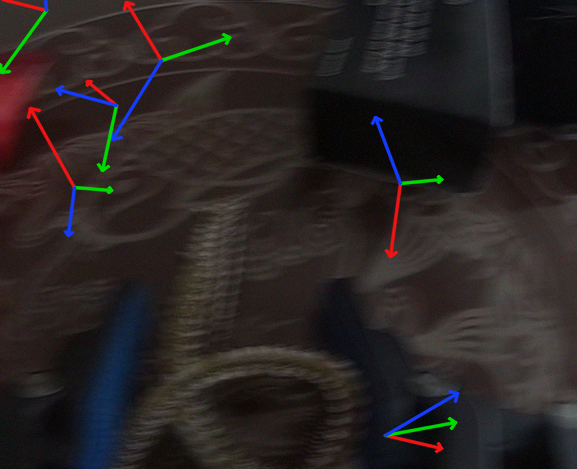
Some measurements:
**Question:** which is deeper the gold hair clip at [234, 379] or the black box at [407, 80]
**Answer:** black box

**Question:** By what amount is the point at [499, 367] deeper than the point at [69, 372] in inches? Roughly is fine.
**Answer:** 2

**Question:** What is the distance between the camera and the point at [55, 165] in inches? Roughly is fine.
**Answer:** 6

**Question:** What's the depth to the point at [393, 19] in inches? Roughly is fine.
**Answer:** 6

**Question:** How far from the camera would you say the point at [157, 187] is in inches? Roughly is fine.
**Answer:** 6

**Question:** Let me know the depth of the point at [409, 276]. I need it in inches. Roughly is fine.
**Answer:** 6

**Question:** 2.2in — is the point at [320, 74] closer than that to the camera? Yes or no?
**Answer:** no

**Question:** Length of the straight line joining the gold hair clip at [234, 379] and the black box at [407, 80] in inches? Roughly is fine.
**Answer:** 4

